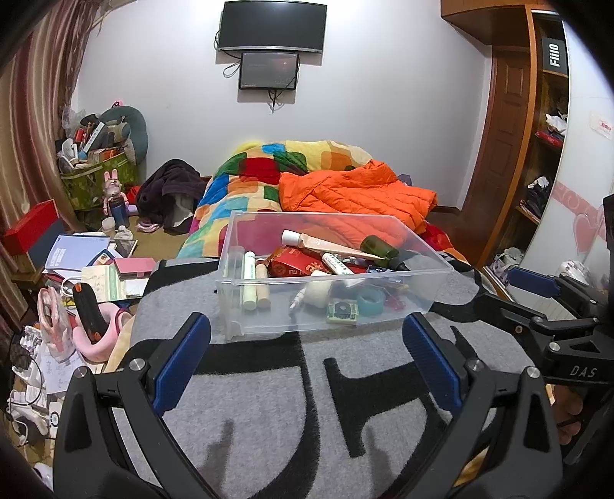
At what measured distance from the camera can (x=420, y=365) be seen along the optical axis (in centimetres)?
8.5

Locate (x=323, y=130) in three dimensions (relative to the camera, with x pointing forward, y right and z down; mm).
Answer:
(1658, 127, -909)

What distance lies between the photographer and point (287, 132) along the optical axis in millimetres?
1626

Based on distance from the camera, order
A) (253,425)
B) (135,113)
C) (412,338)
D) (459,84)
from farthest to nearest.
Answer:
(459,84), (135,113), (253,425), (412,338)

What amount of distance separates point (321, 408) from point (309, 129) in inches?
70.94

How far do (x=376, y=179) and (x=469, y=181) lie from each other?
2.04 metres

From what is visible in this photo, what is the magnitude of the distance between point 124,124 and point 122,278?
54.86 inches

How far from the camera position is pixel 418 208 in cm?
62.9

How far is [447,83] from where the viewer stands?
1467 mm

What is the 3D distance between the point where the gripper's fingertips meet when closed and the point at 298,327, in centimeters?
11.5

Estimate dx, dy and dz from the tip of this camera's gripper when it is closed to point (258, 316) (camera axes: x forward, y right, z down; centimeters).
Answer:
(8.3, -4.6, 3.0)

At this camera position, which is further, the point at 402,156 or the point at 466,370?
the point at 402,156

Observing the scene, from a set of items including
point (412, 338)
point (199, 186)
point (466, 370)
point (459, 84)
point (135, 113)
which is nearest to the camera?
point (466, 370)

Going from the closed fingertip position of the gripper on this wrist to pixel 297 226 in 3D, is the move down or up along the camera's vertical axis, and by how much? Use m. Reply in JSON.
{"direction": "up", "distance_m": 0.067}

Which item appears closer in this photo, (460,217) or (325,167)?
(325,167)

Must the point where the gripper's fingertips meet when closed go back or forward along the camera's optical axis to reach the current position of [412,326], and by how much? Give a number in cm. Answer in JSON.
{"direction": "back", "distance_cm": 3.3}

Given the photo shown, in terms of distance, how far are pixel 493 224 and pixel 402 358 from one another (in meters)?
2.27

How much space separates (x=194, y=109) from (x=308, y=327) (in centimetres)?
178.6

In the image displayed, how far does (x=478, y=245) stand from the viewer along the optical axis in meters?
1.86

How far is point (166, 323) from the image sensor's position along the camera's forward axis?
0.22 m

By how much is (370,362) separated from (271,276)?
171 millimetres

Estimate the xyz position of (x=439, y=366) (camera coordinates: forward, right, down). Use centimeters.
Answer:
(6.9, 4.9, 4.4)

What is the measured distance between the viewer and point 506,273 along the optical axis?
1149 mm

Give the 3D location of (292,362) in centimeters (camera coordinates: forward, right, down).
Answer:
(20.6, -1.4, 10.9)

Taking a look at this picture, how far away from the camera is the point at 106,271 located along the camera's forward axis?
515 mm

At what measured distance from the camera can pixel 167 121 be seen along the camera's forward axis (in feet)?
4.46

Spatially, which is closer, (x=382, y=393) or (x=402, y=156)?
(x=382, y=393)
